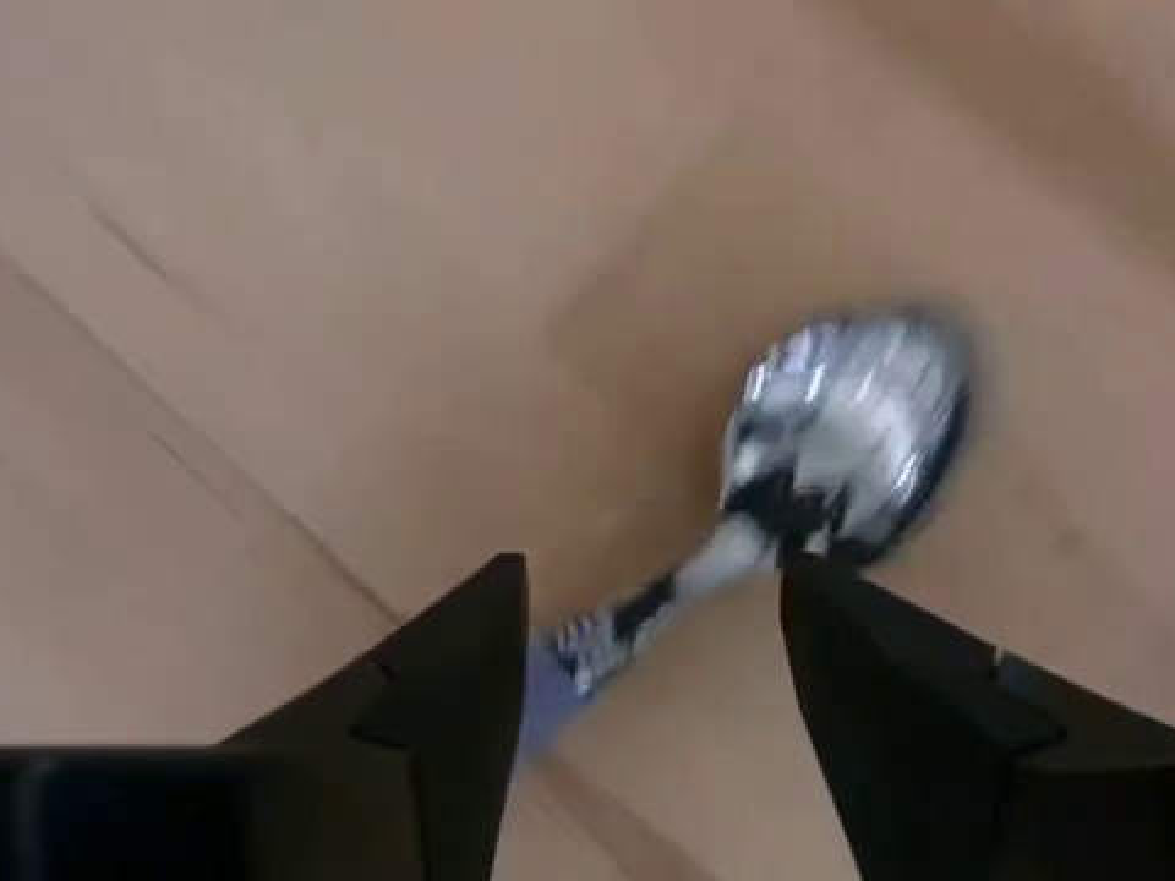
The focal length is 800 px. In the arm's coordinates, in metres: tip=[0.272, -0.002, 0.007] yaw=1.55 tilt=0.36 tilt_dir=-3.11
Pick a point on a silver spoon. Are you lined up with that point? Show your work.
Silver spoon: pixel (806, 502)
Going straight down, the gripper lands at: (658, 559)
Gap right in the image ~ 0.023 m
Gap up in the image ~ 0.009 m
Image right, in the arm's axes = (cos(yaw), sin(yaw)) = (cos(1.55), sin(1.55)) = (0.021, 1.000)
Image up, in the arm's axes = (-sin(yaw), cos(yaw)) = (-1.000, 0.021)
Move = gap right * image right + gap up * image up = 0.023 * (0.021, 1.000) + 0.009 * (-1.000, 0.021) = (-0.009, 0.023) m
New position = tip + move = (0.272, -0.002) + (-0.009, 0.023) = (0.263, 0.021) m
Length of the move = sqrt((-0.009)**2 + 0.023**2) = 0.025 m
Lined up (within 0.02 m)? 0.025 >= 0.02, so no
